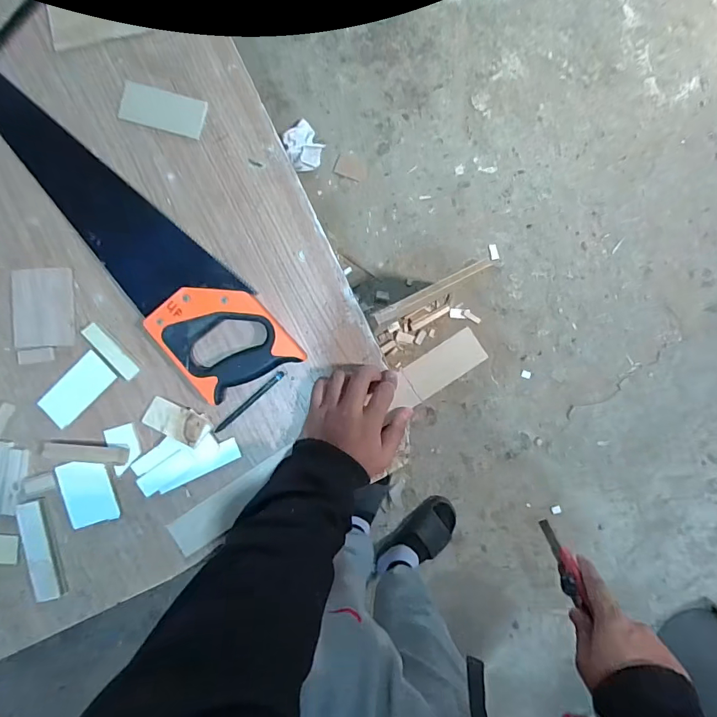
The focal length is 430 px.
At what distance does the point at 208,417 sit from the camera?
48.5 centimetres

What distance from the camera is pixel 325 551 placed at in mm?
355

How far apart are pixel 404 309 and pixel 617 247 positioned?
25.71 inches

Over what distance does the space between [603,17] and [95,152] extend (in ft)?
4.902

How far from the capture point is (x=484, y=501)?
123.8 cm

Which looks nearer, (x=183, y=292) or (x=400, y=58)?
(x=183, y=292)

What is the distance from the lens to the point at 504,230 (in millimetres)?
1236

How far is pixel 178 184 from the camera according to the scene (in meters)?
0.492

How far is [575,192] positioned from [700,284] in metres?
0.444

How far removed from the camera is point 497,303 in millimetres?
1246

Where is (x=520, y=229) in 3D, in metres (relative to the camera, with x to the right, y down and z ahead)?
(0.469, -0.373, 1.238)

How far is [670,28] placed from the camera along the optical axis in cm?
127.4

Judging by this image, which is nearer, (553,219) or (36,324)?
(36,324)

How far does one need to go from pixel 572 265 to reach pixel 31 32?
1.253m

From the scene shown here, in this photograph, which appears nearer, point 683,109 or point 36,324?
point 36,324

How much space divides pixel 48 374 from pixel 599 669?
62.7 centimetres

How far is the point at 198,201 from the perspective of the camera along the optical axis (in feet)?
1.614

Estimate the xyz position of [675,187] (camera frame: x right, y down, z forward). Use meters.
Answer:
(0.931, -0.500, 1.253)

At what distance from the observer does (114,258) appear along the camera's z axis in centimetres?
48.5

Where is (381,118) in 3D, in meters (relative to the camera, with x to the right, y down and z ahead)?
(0.068, -0.700, 1.245)

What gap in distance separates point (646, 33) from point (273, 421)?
5.243 feet
